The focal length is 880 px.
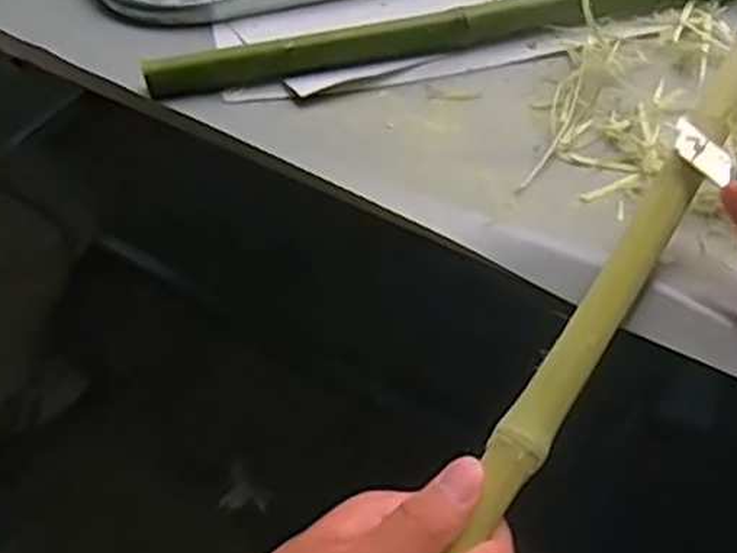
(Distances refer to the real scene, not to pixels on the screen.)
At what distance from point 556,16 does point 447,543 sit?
312 mm

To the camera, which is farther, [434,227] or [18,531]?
[18,531]

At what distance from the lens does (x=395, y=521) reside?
33.0 centimetres

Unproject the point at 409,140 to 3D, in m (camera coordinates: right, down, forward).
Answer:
(0.022, -0.072, 0.461)

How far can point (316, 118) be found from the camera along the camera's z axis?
47.5 cm

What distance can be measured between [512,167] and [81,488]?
99.3 centimetres

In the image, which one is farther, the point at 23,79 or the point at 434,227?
the point at 23,79

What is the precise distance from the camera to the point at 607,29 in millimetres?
503

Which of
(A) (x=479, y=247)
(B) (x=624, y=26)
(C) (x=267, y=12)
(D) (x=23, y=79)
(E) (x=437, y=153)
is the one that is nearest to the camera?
(A) (x=479, y=247)

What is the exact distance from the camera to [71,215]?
1.051 meters

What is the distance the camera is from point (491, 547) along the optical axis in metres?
0.338

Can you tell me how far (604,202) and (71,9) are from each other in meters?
0.374

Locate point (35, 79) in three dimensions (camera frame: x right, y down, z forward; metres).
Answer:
(-0.756, -0.448, 1.981)

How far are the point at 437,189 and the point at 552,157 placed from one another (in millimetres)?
63

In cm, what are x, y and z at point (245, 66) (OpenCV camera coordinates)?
(-6.8, -11.7, 48.3)

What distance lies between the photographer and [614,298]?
1.180 ft

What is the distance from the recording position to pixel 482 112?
18.69 inches

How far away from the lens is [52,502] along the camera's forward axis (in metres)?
1.224

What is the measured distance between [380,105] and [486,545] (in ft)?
0.808

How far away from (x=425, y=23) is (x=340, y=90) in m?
0.063

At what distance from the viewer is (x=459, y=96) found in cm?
48.6

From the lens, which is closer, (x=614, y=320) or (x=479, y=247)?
(x=614, y=320)

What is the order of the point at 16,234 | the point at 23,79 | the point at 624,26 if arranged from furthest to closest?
the point at 23,79, the point at 16,234, the point at 624,26
